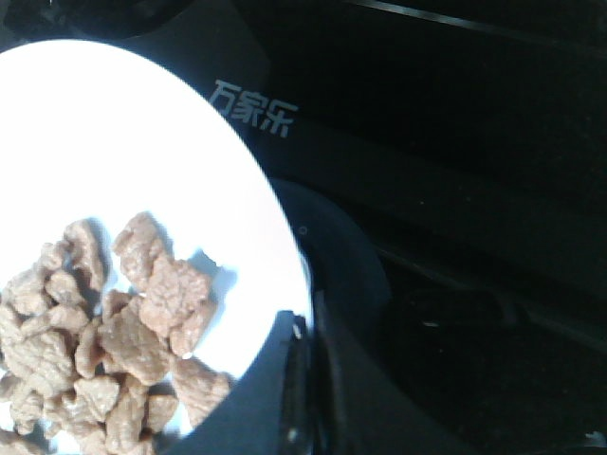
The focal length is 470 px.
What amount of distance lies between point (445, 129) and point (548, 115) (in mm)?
36

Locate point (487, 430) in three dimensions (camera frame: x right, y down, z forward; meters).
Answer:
(0.062, 0.071, 0.156)

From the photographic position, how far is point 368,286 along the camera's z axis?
171mm

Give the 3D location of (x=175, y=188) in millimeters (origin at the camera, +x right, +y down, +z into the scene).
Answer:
(-36, -8, 136)

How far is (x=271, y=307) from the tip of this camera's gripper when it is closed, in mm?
16

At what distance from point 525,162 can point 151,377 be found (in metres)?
0.146

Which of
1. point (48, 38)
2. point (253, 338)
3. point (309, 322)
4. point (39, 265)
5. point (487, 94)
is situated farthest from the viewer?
point (48, 38)

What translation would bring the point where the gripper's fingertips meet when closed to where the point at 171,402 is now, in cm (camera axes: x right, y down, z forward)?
(-4.1, 2.3, 2.2)

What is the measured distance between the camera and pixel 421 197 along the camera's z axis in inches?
7.09

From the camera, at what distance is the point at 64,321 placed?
0.146 metres

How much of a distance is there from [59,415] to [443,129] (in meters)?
0.165

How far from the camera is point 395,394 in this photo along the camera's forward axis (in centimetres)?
7.6

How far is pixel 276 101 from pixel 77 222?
96 millimetres

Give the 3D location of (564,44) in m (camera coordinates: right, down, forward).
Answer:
(0.098, -0.064, 0.175)

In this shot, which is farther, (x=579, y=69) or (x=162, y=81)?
(x=579, y=69)

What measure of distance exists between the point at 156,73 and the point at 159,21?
144 mm

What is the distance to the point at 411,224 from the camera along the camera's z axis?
17.9 centimetres

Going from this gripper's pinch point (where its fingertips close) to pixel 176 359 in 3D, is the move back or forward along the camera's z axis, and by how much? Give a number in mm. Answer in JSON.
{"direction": "forward", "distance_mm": 23}

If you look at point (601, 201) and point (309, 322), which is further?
point (601, 201)

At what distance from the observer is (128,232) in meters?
0.145

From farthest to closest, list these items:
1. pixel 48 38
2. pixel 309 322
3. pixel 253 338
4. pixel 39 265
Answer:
pixel 48 38
pixel 39 265
pixel 253 338
pixel 309 322

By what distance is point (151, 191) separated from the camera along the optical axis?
0.142 meters

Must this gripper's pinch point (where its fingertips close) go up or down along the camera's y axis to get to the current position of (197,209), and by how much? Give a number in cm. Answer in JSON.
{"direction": "up", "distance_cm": 3.4}

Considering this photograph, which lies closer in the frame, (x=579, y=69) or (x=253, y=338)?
(x=253, y=338)

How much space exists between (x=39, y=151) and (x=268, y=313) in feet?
0.293

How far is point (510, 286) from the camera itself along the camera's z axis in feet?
0.539

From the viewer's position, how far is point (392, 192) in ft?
0.603
